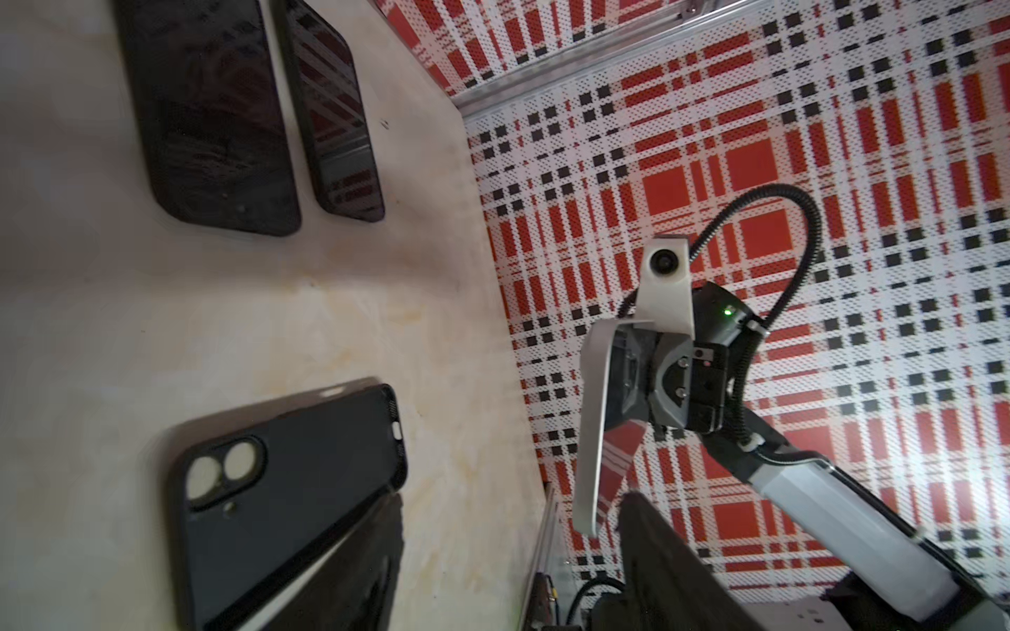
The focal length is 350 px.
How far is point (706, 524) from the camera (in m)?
0.690
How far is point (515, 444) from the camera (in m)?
0.580
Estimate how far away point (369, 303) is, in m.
0.286
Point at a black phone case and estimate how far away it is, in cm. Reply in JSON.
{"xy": [331, 465], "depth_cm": 21.6}
